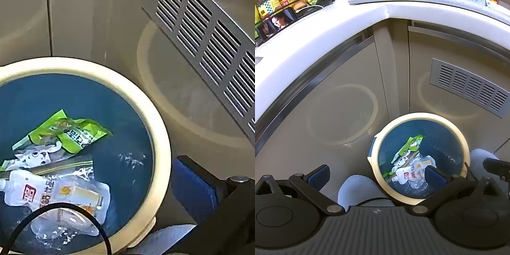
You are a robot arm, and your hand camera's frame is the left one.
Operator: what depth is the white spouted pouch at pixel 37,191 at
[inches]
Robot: 23 in.
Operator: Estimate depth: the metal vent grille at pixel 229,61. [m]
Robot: Estimated at 0.31 m.
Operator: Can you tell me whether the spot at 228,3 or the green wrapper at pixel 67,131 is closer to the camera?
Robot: Pretty sure it's the spot at 228,3.
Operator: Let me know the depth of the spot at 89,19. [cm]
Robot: 53 cm or so.
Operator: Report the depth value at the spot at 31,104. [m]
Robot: I'd say 0.53 m.
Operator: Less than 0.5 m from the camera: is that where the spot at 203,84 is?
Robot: yes
